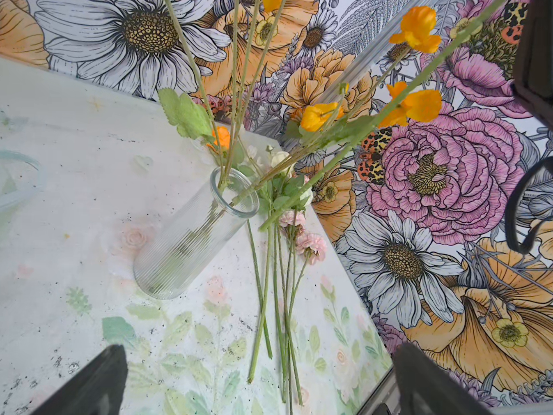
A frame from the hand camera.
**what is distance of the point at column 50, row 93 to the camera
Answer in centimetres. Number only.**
44.6

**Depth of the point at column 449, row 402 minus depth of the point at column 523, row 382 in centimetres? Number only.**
-55.9

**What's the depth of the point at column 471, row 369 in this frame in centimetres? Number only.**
68.9

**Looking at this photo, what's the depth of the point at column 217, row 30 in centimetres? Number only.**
58.4

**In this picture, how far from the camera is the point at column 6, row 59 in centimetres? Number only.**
42.3

